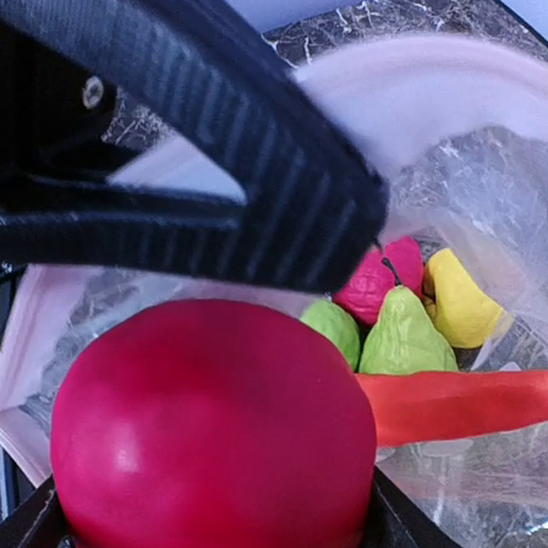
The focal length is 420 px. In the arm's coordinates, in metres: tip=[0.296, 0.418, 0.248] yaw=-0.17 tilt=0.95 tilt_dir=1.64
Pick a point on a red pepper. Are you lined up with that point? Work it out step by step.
Red pepper: at (426, 405)
Where the gripper would land if lowered vertically: (219, 487)
Gap right in the image ≈ 0.066 m
Gap up in the image ≈ 0.027 m
Image right, in the arm's axes = (cos(yaw), sin(yaw)) = (cos(-0.17), sin(-0.17)) = (0.986, -0.169)
Image up, in the arm's axes = (-sin(yaw), cos(yaw)) = (0.169, 0.986)
Move = gap right × image right + gap up × image up = 0.066 × (0.986, -0.169) + 0.027 × (0.169, 0.986) = (0.070, 0.015) m
New position = tip + move = (0.296, 0.418) + (0.070, 0.015) = (0.366, 0.433) m
Distance to move = √(0.070² + 0.015²) = 0.072 m
Lined up (within 0.02 m)? 0.072 ≥ 0.02, so no
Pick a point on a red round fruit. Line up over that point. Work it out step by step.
Red round fruit: at (213, 429)
Where the gripper would land if lowered vertically: (219, 487)
Gap right in the image ≈ 0.011 m
Gap up in the image ≈ 0.012 m
Image right, in the arm's axes = (cos(yaw), sin(yaw)) = (cos(-0.17), sin(-0.17)) = (0.986, -0.169)
Image up, in the arm's axes = (-sin(yaw), cos(yaw)) = (0.169, 0.986)
Move = gap right × image right + gap up × image up = 0.011 × (0.986, -0.169) + 0.012 × (0.169, 0.986) = (0.013, 0.010) m
New position = tip + move = (0.296, 0.418) + (0.013, 0.010) = (0.309, 0.428) m
Distance to move = √(0.013² + 0.010²) = 0.016 m
Lined up before moving (within 0.02 m)? 0.016 < 0.02, so yes
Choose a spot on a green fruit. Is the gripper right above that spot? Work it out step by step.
Green fruit: at (324, 317)
Where the gripper would land if lowered vertically: (219, 487)
Gap right in the image ≈ 0.020 m
Gap up in the image ≈ 0.103 m
Image right, in the arm's axes = (cos(yaw), sin(yaw)) = (cos(-0.17), sin(-0.17)) = (0.986, -0.169)
Image up, in the arm's axes = (-sin(yaw), cos(yaw)) = (0.169, 0.986)
Move = gap right × image right + gap up × image up = 0.020 × (0.986, -0.169) + 0.103 × (0.169, 0.986) = (0.037, 0.098) m
New position = tip + move = (0.296, 0.418) + (0.037, 0.098) = (0.333, 0.516) m
Distance to move = √(0.037² + 0.098²) = 0.105 m
Lined up (within 0.02 m)? 0.105 ≥ 0.02, so no
